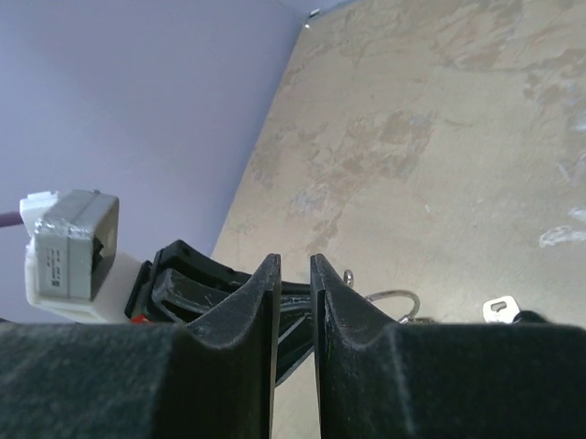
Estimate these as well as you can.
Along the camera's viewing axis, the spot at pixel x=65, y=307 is 6.7 in out.
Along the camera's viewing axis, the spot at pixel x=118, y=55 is 23.6 in out.
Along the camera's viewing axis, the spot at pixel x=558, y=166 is 10.8 in out.
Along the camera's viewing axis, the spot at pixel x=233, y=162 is 28.7 in out.
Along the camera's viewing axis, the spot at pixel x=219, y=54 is 27.1 in out.
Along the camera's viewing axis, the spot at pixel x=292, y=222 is 20.7 in out.
